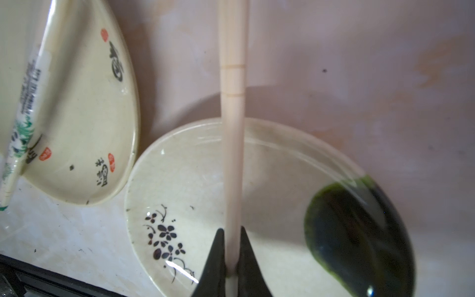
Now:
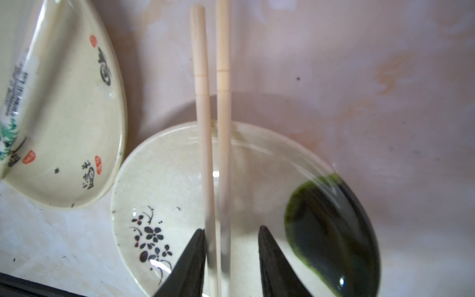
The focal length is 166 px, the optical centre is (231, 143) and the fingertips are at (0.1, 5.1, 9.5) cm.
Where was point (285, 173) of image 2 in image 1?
[308, 173]
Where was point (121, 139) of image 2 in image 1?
[134, 137]
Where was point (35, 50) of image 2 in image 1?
[47, 46]
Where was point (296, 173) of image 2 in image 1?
[320, 174]
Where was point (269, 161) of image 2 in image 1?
[291, 161]
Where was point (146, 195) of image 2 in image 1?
[159, 194]
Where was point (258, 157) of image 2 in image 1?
[278, 156]
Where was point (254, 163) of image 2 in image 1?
[273, 163]
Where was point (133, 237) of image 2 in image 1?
[147, 234]
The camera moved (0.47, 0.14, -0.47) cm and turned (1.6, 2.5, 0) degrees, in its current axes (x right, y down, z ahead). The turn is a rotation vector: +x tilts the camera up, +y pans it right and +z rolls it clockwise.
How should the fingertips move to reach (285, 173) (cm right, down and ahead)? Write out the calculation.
Same point in image 1: (308, 173)
Lens distortion: small
With the camera's turn undone = (308, 173) rotated by (-1.6, -2.5, 0) degrees = (300, 177)
Parallax in x = 300 − 285 = 15 px
Pixels from centre = 300 − 231 = 69 px
Depth = (focal length × move right − pixels from centre × move ahead) / parallax = (166 × 0.47 − 69 × (-0.47)) / 15 = (78.02 − (-32.43)) / 15 = 110.45 / 15 = 7.4 cm
Right of the camera = (x − centre x) × depth / focal length = (285 − 231) × 7.4 / 166 = 2.4 cm
Down from the camera = (y − centre y) × depth / focal length = (173 − 143) × 7.4 / 166 = 1.3 cm
Offset = (right, down, depth) − fingertips = (2.4, 1.3, 7.4) − (0.1, 5.1, 9.5) = (2.3, -3.8, -2.1) cm
Would the fingertips close on that exact spot? no
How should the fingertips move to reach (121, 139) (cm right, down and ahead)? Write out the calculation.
Same point in image 1: (134, 137)
Lens distortion: small
With the camera's turn undone = (134, 137) rotated by (-1.6, -2.5, 0) degrees = (124, 142)
Parallax in x = 124 − 121 = 3 px, too small to triangulate
Depth by eye ≈ 8.5 cm
Right of the camera = (x − centre x) × depth / focal length = (121 − 231) × 8.5 / 166 = -5.6 cm
Down from the camera = (y − centre y) × depth / focal length = (139 − 143) × 8.5 / 166 = -0.2 cm
Offset = (right, down, depth) − fingertips = (-5.6, -0.2, 8.5) − (0.1, 5.1, 9.5) = (-5.7, -5.3, -1.0) cm
Would the fingertips close on that exact spot? no
